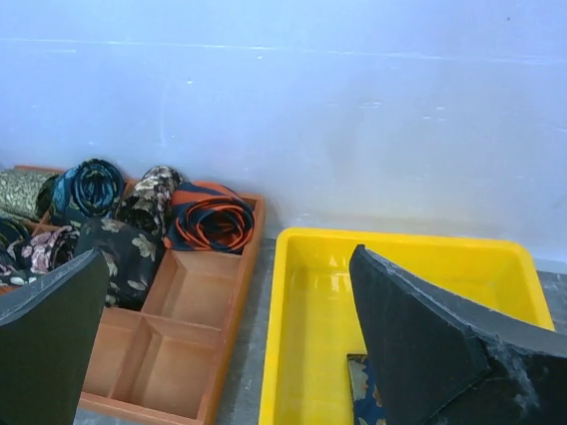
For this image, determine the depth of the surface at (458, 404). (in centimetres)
Estimated at 8.4 centimetres.
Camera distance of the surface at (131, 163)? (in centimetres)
Roughly 51.2 centimetres from the viewpoint.
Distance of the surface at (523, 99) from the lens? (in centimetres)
Its depth is about 37.6 centimetres.
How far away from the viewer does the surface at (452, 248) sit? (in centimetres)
Around 45.8 centimetres.
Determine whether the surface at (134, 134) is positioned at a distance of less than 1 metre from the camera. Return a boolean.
true
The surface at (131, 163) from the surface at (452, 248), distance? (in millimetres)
Best guess: 373 millimetres.
